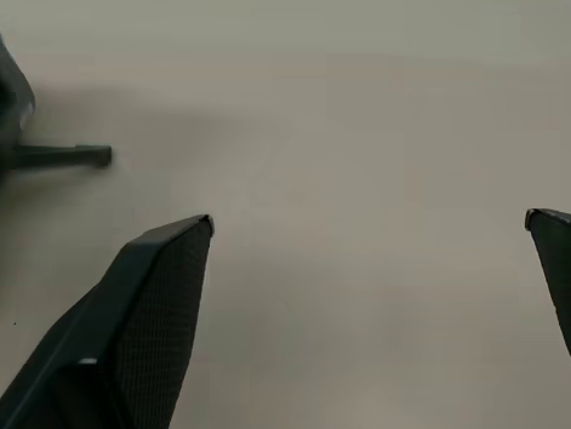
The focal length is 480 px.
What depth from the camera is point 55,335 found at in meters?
0.065

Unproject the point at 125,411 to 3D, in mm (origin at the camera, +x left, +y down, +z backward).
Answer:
(21, 26, -66)

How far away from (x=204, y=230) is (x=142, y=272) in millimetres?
27

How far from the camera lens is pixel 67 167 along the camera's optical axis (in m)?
0.290

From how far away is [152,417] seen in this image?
73 mm

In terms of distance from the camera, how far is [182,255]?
0.281 ft

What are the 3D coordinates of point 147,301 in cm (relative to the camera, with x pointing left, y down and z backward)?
(2.0, 1.2, -7.2)

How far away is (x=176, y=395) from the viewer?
8.4cm

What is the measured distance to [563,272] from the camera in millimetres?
87

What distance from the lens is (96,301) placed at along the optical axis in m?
0.068

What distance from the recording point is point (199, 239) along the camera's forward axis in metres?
0.096

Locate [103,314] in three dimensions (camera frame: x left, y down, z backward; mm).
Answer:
(24, 13, -66)

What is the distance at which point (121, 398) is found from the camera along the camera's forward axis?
65 millimetres
